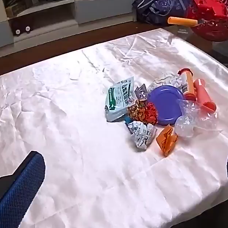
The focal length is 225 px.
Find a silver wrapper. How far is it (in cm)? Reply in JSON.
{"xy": [143, 134], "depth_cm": 37.2}
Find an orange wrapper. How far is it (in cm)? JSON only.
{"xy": [166, 141], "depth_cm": 37.2}
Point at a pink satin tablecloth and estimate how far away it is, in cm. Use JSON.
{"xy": [28, 131], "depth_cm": 41.6}
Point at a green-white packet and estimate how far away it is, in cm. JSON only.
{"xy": [119, 99], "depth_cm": 46.6}
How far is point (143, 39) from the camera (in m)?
0.70
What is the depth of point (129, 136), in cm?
41.2
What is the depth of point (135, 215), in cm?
29.1
